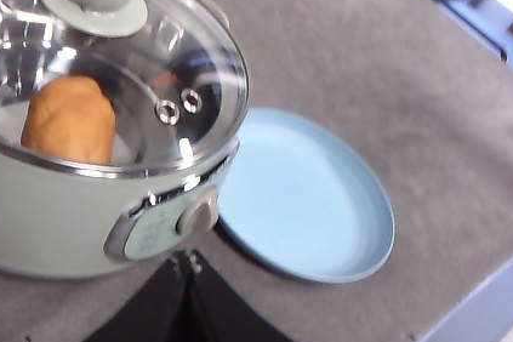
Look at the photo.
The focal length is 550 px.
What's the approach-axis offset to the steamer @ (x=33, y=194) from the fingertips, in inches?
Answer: About 6.4 in
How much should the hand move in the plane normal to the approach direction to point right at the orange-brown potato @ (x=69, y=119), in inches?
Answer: 3.0 in left and 1.3 in down
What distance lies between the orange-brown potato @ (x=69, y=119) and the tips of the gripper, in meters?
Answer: About 0.249 m
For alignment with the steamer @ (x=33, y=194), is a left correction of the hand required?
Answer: Yes
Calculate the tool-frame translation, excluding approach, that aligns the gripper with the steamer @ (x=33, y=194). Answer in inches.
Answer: 3.3 in left and 2.2 in down
